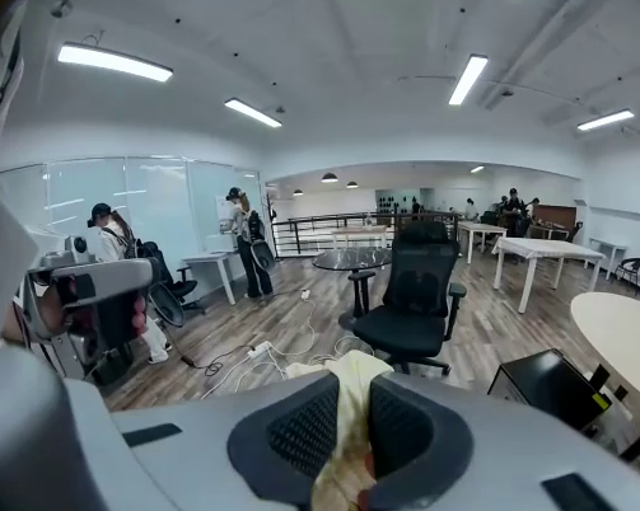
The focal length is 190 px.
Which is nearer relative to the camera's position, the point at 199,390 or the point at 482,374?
the point at 482,374

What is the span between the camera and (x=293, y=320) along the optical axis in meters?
2.198

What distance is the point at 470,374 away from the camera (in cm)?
99.7

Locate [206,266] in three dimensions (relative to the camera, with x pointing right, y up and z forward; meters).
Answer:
(-2.177, -0.171, 3.503)

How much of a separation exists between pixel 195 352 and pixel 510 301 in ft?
12.860

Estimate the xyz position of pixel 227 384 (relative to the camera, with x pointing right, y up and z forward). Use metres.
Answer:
(-0.783, -1.003, 1.295)

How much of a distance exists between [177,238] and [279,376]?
3.048 m

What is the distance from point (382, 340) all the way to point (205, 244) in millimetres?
3844

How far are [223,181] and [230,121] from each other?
1.454 m

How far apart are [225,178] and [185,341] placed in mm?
3660

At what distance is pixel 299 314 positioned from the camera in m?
2.323

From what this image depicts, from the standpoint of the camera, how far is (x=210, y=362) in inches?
61.72

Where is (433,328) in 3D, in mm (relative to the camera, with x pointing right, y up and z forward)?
(673, -436, 966)

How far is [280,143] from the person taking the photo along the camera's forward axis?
495.3 centimetres

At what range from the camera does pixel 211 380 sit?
4.383 ft

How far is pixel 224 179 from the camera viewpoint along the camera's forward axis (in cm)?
423.2

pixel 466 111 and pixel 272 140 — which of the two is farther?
pixel 272 140

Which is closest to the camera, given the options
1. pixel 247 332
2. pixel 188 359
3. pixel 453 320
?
pixel 453 320

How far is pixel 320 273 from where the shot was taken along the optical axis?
12.731 ft

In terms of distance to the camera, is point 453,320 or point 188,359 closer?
point 453,320

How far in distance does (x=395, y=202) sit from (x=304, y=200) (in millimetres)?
2943

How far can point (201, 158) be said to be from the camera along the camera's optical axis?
362.4cm

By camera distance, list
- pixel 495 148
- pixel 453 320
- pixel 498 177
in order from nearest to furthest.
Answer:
pixel 453 320
pixel 495 148
pixel 498 177
